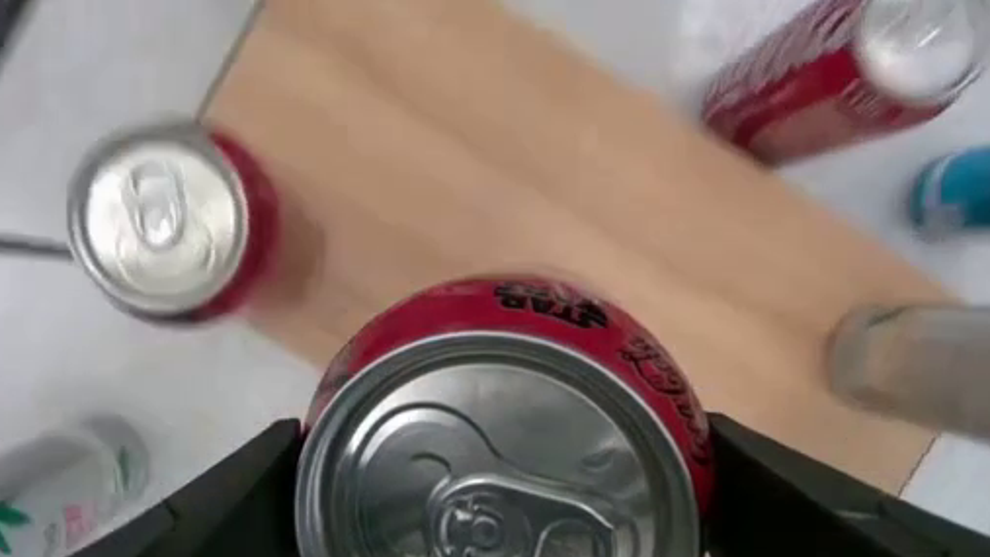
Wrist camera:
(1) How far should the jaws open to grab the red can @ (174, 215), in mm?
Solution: 60 millimeters
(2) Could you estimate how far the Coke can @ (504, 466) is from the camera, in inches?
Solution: 3.4 inches
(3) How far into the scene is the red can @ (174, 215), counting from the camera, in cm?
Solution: 19.0 centimeters
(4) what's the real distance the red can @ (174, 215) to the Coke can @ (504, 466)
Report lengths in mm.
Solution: 147 millimeters
